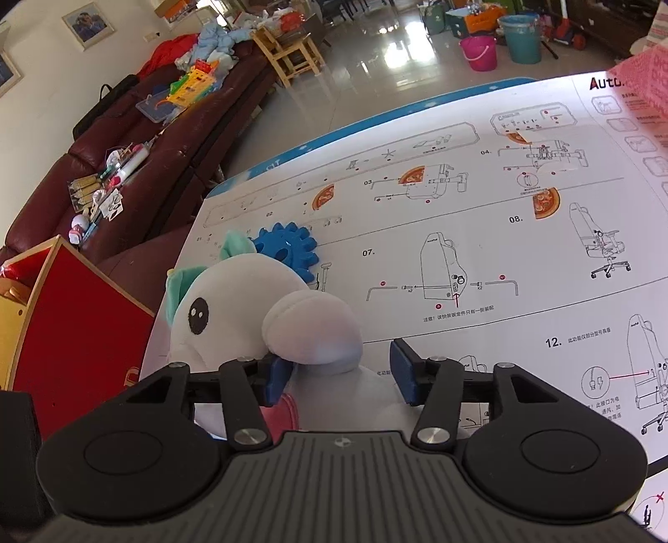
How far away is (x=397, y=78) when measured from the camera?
158.8 centimetres

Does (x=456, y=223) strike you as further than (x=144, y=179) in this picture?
No

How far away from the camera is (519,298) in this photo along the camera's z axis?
19.0 centimetres

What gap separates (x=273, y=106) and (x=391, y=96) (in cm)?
104.7

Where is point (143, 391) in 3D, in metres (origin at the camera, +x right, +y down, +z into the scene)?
(-0.055, 0.033, 0.068)

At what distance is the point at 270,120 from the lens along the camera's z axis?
1923mm

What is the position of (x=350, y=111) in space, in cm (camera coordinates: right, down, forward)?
(3.6, -85.5, 153.4)

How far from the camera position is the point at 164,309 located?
14.45 inches

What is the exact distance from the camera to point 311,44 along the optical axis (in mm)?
2117

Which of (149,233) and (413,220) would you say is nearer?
(413,220)

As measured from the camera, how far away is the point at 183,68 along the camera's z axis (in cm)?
190.8

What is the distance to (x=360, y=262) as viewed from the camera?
27.0 centimetres

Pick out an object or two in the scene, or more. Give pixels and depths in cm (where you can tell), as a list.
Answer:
- sheet (480, 251): 22.4 cm
- blue toy gear (288, 251): 30.0 cm
- cluttered sofa (146, 138)

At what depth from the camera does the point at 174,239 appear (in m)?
0.559

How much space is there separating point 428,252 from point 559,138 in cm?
19.9

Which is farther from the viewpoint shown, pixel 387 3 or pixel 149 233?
pixel 387 3

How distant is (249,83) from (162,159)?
0.999 meters

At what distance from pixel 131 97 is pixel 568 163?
2.487 m
